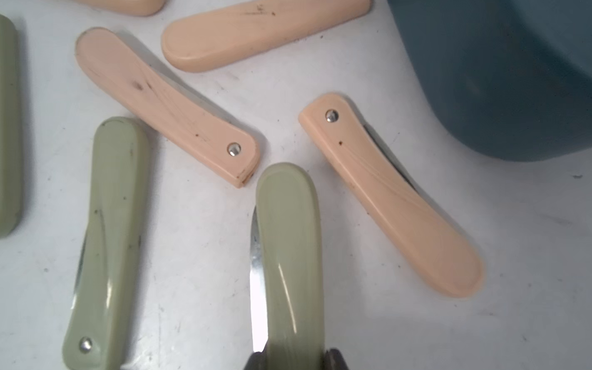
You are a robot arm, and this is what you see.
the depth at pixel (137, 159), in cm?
Roughly 12.0 cm.
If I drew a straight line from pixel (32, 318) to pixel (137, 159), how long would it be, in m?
Roughly 0.077 m.
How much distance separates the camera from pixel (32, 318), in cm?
Roughly 11.5 cm.
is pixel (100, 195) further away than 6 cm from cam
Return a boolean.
True
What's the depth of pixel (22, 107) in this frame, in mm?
Roughly 135 mm.
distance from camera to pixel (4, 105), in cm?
Roughly 12.7 cm.
